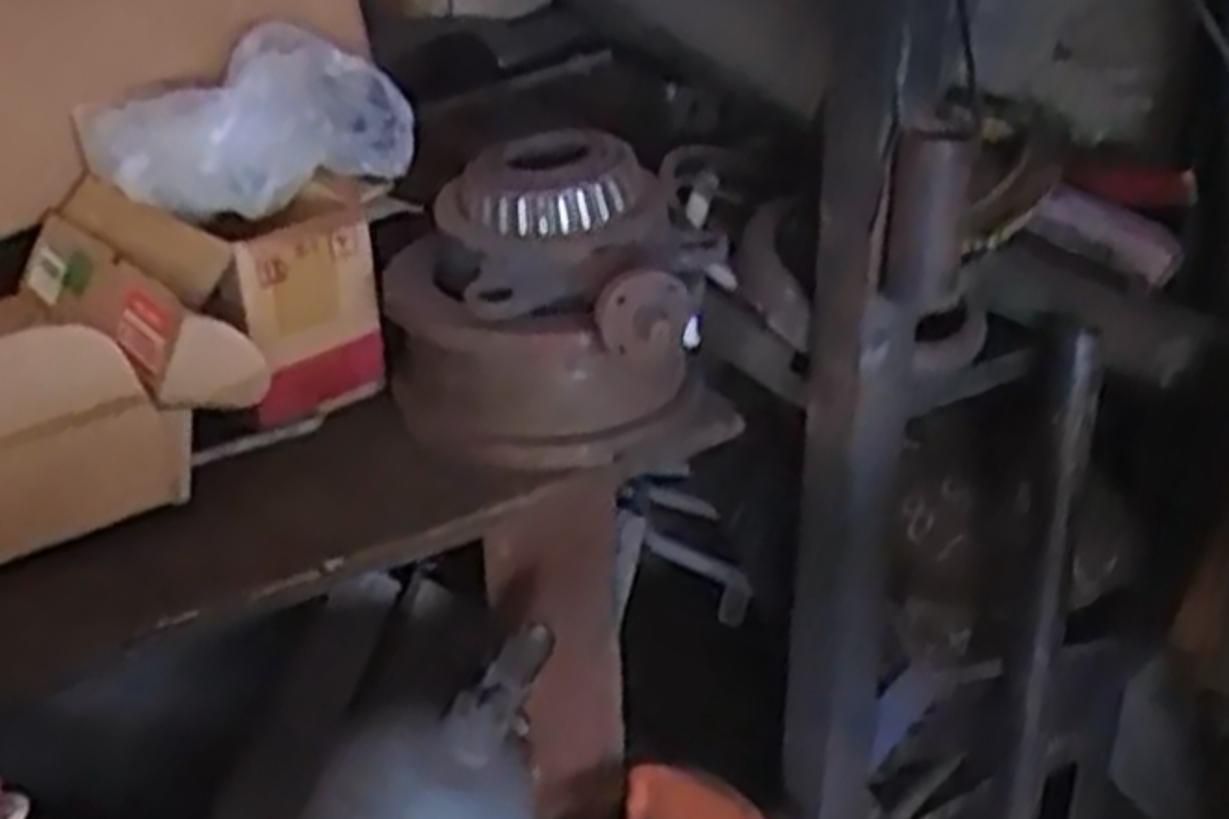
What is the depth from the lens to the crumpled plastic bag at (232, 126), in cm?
107.0
